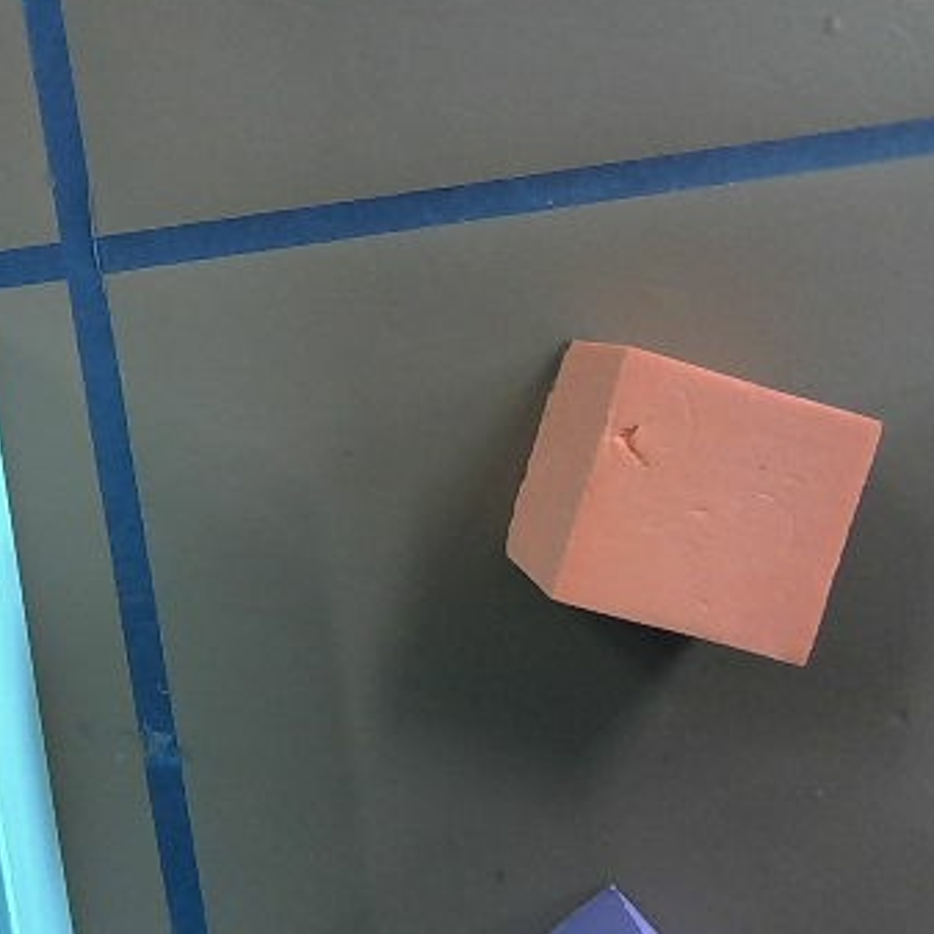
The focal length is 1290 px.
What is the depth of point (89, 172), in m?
0.338
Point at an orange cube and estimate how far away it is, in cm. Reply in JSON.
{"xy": [689, 493], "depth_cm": 29.4}
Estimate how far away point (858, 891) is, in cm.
36.9
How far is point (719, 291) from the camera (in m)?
0.349
